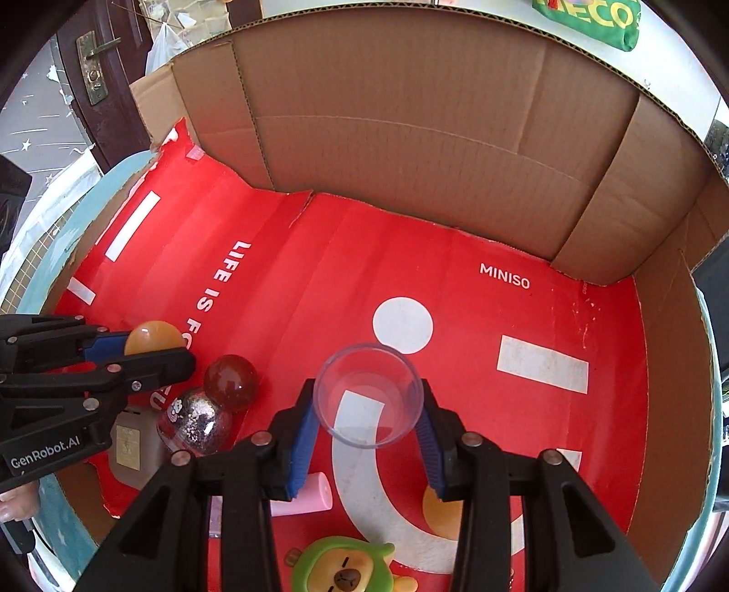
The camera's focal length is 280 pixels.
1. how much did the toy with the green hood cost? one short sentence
I can't tell its price from the photo.
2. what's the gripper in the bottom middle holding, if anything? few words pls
a clear, round plastic-looking piece
3. whats closer to the camera the spot at pixel (557, 209) or the spot at pixel (209, 280)
Return JSON.
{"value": "spot at pixel (557, 209)"}
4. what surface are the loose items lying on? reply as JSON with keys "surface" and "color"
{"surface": "printed sheet or bag lining a cardboard box", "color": "red with white print"}
5. Along the viewing direction, how far away is the spot at pixel (290, 274) (centimetres)? Return JSON.
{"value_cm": 15.8}
6. Give me the range from the camera to the spot at pixel (576, 310). Measure in centimetres. Return JSON.
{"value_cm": 14.6}
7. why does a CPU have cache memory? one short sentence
It keeps frequently used data close to the cores so they spend less time waiting on slower RAM.
8. Depth estimate for the cardboard box seen at (409, 137), please. Measure in centimetres. Return JSON.
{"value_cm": 12.9}
